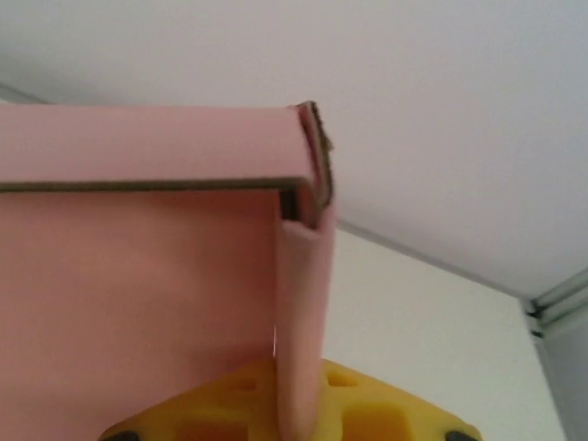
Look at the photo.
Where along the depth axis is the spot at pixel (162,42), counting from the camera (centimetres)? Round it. 38 centimetres
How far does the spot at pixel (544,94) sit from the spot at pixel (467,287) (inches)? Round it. 9 inches
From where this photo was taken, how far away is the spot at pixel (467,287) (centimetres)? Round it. 54 centimetres
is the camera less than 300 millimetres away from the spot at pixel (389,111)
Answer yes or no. no
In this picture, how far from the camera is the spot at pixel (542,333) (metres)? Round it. 0.60 metres
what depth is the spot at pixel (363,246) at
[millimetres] 499 millimetres
